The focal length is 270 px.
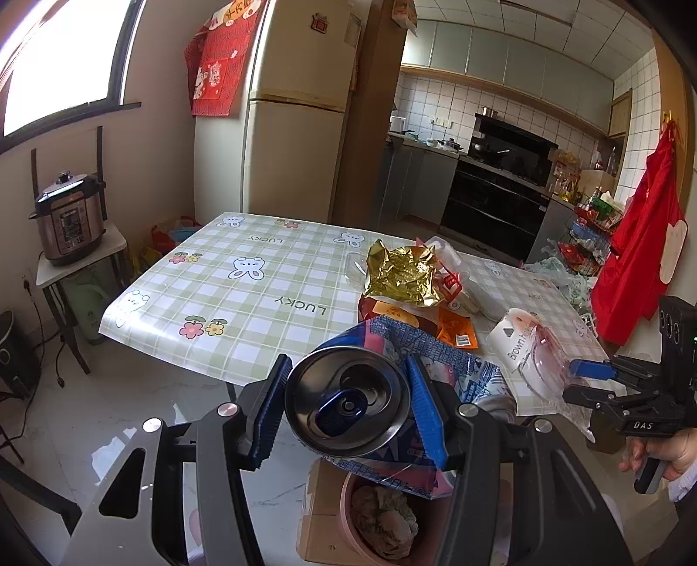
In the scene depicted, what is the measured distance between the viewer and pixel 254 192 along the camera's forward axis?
830 millimetres

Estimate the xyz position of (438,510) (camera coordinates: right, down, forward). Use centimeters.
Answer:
(19.4, 47.1, 40.0)

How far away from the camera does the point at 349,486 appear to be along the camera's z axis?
0.310 m

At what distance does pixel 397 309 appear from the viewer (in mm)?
458

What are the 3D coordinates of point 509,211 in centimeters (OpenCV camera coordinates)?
(144.3, -68.9, 199.5)

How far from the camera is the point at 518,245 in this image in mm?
2068

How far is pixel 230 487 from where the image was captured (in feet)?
0.150

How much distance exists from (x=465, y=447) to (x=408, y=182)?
234.0 cm

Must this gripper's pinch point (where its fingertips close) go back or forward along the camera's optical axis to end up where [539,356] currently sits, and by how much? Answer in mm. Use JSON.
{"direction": "forward", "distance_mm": 76}

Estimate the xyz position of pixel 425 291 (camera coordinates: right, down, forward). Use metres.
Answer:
(0.136, 0.003, 0.447)

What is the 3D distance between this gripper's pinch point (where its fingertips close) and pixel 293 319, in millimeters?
326

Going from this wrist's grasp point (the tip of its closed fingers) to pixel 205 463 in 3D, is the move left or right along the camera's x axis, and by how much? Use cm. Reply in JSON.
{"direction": "left", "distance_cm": 3.6}

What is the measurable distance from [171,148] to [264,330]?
45.57 inches

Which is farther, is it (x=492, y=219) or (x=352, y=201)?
(x=492, y=219)

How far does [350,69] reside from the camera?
84.5 cm

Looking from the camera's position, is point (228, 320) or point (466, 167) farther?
point (466, 167)

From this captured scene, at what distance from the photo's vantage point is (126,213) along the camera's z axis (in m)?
0.899

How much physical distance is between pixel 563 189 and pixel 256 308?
2.601 metres

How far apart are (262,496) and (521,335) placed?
72.7 centimetres

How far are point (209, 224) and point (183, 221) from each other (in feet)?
1.949

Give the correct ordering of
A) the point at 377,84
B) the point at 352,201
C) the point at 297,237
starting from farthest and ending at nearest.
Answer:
the point at 352,201 > the point at 377,84 > the point at 297,237

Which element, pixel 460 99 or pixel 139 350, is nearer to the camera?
pixel 139 350

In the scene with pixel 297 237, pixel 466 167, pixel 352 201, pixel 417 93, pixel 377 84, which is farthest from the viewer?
pixel 417 93

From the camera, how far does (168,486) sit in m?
0.047

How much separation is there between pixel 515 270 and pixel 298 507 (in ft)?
3.328

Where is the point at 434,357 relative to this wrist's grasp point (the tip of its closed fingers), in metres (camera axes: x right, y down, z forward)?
(0.046, 0.001, 0.001)

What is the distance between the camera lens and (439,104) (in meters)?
2.309
